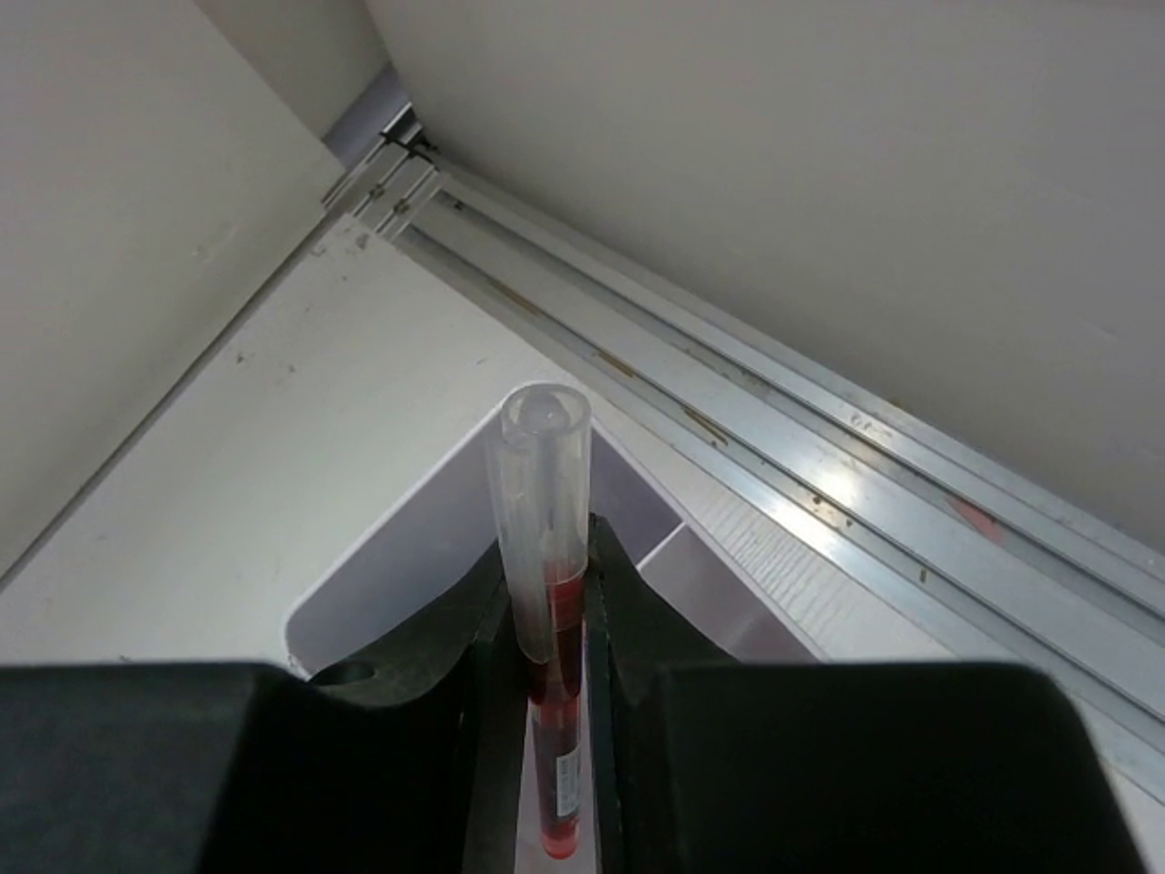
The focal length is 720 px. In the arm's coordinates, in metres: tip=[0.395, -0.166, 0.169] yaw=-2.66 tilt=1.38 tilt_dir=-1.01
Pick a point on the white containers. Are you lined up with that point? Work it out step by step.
White containers: at (392, 528)
Going straight down, the gripper lands at: (727, 665)
Error right in the image: about -0.051 m
Error up in the image: about 0.013 m
Image right, in the arm's axes = (cos(yaw), sin(yaw)) = (cos(-2.66), sin(-2.66)) = (-0.886, -0.463)
Image up, in the arm's axes = (-sin(yaw), cos(yaw)) = (0.463, -0.886)
Move = error right * image right + error up * image up = -0.051 * (-0.886, -0.463) + 0.013 * (0.463, -0.886) = (0.051, 0.012) m
New position = tip + move = (0.395, -0.166) + (0.051, 0.012) = (0.446, -0.154) m
Length of the move = sqrt(0.051^2 + 0.012^2) = 0.052 m
Lined up (within 0.02 m)? 0.052 >= 0.02, so no
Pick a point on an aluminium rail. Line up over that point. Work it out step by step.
Aluminium rail: at (820, 474)
Going straight down, the gripper lands at: (727, 665)
Error right in the image: about 0.046 m
Error up in the image: about 0.073 m
Image right, in the arm's axes = (cos(yaw), sin(yaw)) = (cos(-2.66), sin(-2.66)) = (-0.886, -0.463)
Image up, in the arm's axes = (-sin(yaw), cos(yaw)) = (0.463, -0.886)
Move = error right * image right + error up * image up = 0.046 * (-0.886, -0.463) + 0.073 * (0.463, -0.886) = (-0.007, -0.086) m
New position = tip + move = (0.395, -0.166) + (-0.007, -0.086) = (0.388, -0.252) m
Length of the move = sqrt((-0.007)^2 + (-0.086)^2) = 0.086 m
Lined up to begin with (within 0.02 m)? 0.086 >= 0.02, so no
